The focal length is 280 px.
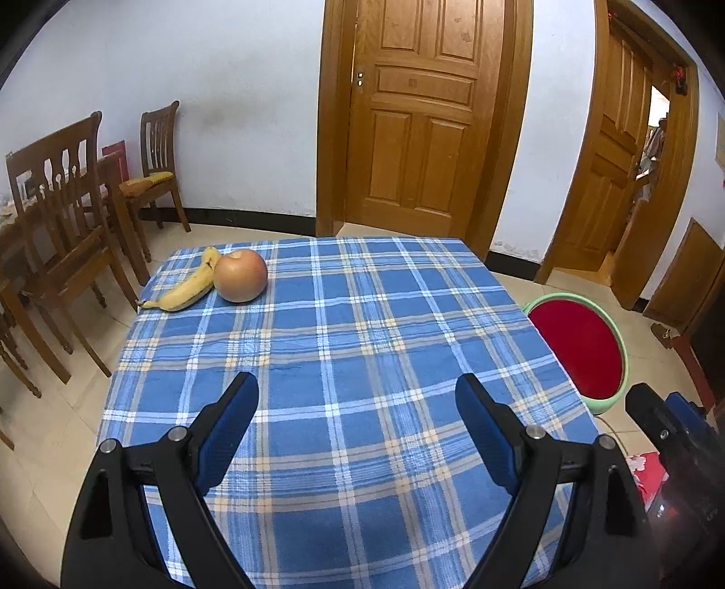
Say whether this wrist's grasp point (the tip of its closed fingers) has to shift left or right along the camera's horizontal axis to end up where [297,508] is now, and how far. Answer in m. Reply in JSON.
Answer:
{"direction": "left", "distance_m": 0.048}

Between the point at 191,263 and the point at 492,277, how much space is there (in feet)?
1.687

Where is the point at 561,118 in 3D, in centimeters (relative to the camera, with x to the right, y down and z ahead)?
(95.9, -86.4, 84.2)

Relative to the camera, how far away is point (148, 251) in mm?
1351

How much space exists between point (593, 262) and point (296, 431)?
7.749ft

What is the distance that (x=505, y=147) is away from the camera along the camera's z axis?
1.036 m

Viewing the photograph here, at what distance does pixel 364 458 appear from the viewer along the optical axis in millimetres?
210

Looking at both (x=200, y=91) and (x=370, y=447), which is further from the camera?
(x=200, y=91)

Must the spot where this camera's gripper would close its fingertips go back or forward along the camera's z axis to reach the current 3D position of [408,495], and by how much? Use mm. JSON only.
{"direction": "forward", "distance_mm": 54}

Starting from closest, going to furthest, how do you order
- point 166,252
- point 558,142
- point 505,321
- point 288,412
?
point 288,412
point 505,321
point 558,142
point 166,252

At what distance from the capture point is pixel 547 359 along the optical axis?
302 mm

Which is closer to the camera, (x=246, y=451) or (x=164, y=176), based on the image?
(x=246, y=451)

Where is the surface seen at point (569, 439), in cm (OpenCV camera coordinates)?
(23.2, 15.4, 21.3)

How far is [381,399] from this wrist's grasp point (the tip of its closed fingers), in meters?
0.142

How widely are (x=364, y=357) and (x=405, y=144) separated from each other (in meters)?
1.441

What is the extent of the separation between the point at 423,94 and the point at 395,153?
39.6 cm

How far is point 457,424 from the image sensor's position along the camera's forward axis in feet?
0.779

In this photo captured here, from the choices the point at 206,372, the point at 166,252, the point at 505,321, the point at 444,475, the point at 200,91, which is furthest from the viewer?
the point at 166,252

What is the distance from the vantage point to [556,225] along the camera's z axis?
1.198 meters

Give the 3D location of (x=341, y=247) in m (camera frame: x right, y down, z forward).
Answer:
(-0.030, -0.088, 0.465)

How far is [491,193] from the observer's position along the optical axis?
120.5 centimetres

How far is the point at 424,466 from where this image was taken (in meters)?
0.205

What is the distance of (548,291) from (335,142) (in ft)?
4.797

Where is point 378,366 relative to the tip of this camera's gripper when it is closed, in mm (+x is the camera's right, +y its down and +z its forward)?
(21, 35, 157)

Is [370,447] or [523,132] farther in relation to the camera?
[523,132]

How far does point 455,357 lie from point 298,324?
0.187 meters

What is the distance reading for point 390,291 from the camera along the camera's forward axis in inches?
15.29
